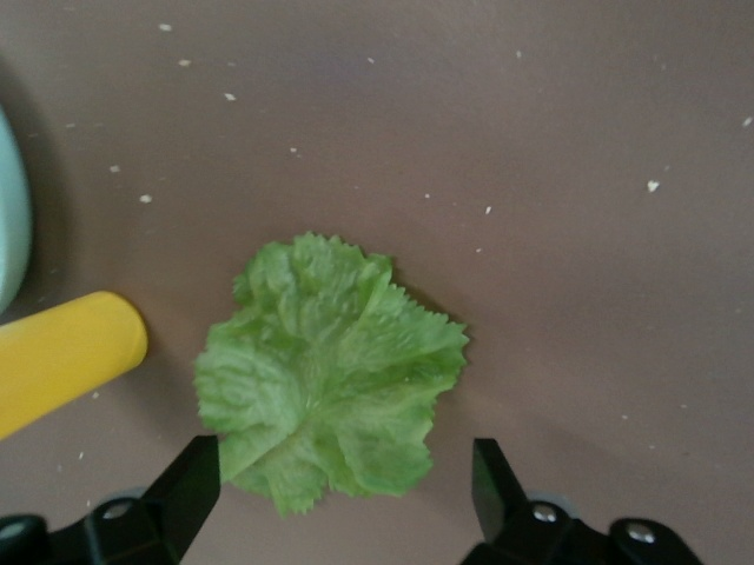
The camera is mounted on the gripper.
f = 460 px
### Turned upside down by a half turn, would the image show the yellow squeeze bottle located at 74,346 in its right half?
yes

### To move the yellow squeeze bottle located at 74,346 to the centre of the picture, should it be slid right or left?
right

